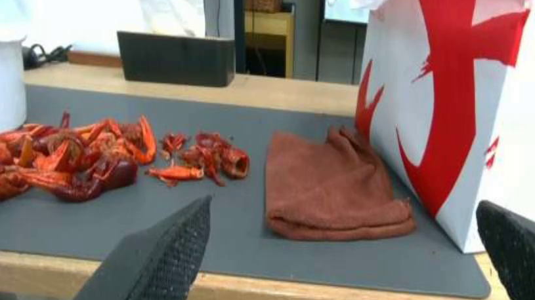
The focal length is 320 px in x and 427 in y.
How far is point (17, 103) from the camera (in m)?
0.442
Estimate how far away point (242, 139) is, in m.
0.498
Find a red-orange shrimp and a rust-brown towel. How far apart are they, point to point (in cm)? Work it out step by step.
Red-orange shrimp: pixel (91, 153), depth ≈ 34.9 cm
Rust-brown towel: pixel (331, 186), depth ≈ 34.0 cm
Difference across the image ≈ 26.5 cm
Depth difference = 34.9 - 34.0 = 0.9 cm
Straight-line distance = √(difference across the image² + depth difference²) = √(26.5² + 0.9²) = 26.5 cm
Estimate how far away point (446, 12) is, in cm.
29.5
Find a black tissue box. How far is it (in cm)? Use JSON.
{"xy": [176, 54], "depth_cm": 71.4}
